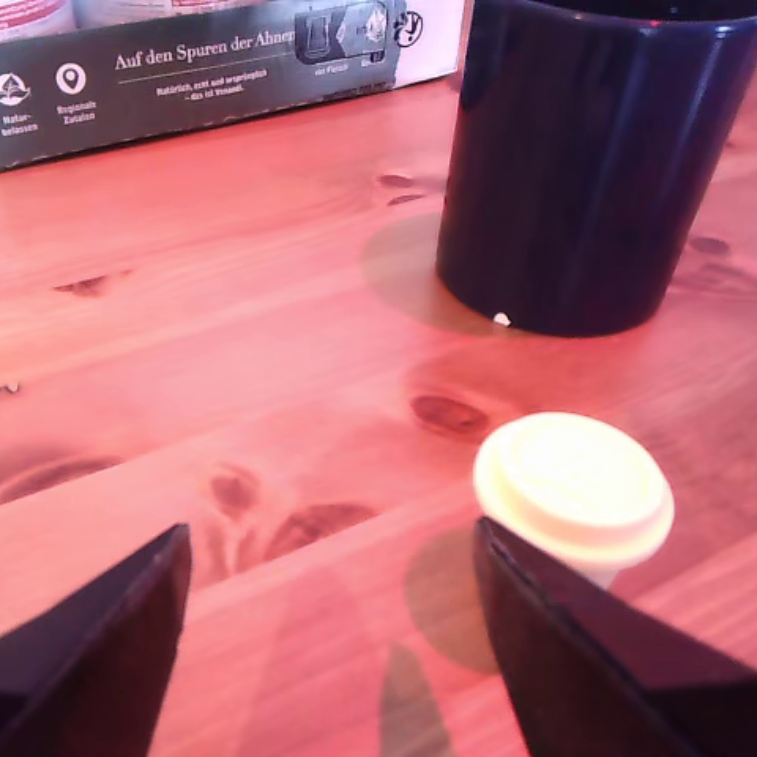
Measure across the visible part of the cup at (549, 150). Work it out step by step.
Actual span ≈ 7.6 cm
Opposite edges: (454, 136), (711, 174)
Span in the image = sqrt((711 - 454)^2 + (174 - 136)^2) = 260 px
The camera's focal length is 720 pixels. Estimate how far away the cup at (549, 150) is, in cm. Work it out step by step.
Distance from the camera = focal length * actual span / span in the image = 720 * 7.6 / 260 = 21.0 cm
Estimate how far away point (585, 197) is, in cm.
21.0
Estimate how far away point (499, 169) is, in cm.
21.9
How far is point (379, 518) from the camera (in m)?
0.183
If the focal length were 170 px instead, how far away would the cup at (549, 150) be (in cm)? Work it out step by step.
Distance from the camera = focal length * actual span / span in the image = 170 * 7.6 / 260 = 5.0 cm
